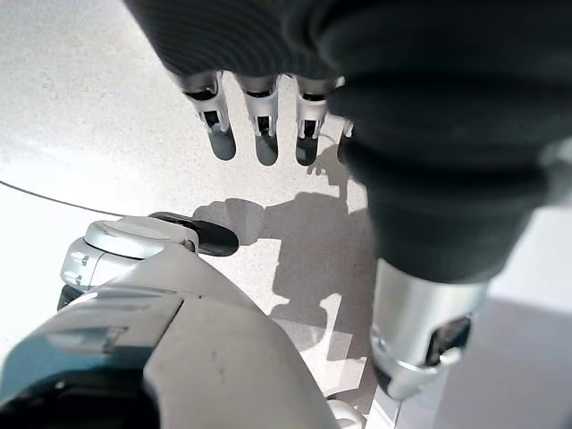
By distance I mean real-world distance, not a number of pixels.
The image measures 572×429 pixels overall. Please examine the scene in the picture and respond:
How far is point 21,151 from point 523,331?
36.37 inches

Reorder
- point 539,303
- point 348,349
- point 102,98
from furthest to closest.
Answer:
point 348,349 > point 102,98 > point 539,303

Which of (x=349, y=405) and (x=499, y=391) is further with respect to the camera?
(x=349, y=405)

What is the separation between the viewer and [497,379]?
16.68 inches

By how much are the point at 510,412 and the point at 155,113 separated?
0.816 m

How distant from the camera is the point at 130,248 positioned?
229 mm

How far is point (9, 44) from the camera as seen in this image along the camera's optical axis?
0.508 m

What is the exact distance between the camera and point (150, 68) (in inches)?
22.71

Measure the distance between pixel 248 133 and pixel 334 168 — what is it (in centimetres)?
24.3

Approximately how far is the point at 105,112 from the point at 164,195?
0.196 m

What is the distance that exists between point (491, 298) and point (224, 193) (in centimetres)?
56.9

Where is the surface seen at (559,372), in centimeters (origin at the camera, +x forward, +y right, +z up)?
(36.0, 37.0, -18.0)

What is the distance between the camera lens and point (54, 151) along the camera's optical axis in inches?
21.28

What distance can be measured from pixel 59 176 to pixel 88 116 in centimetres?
13.3

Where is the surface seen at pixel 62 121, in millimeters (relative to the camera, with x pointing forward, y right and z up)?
(540, -430, 227)

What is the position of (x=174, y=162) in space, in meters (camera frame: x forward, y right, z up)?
(0.603, -0.235, 0.166)

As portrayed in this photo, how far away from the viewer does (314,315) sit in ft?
2.453

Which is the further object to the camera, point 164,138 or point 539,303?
point 164,138

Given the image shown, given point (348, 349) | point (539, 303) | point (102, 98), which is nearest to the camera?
point (539, 303)

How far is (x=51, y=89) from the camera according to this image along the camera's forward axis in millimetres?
531

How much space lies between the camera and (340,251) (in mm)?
750

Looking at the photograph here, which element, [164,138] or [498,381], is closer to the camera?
[498,381]

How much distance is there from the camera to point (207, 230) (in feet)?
2.003
